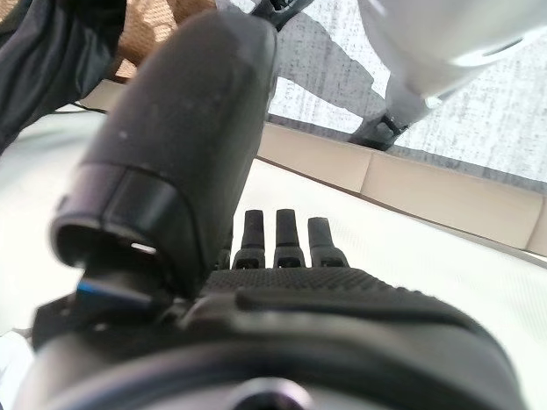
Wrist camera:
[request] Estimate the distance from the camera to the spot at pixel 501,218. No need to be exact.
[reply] around 37 cm
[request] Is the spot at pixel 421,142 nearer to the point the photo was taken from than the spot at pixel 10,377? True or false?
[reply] false
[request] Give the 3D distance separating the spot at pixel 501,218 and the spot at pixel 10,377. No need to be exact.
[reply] around 72 cm
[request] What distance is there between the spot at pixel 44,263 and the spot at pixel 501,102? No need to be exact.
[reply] around 83 cm
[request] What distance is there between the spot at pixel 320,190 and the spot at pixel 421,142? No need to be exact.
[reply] around 32 cm
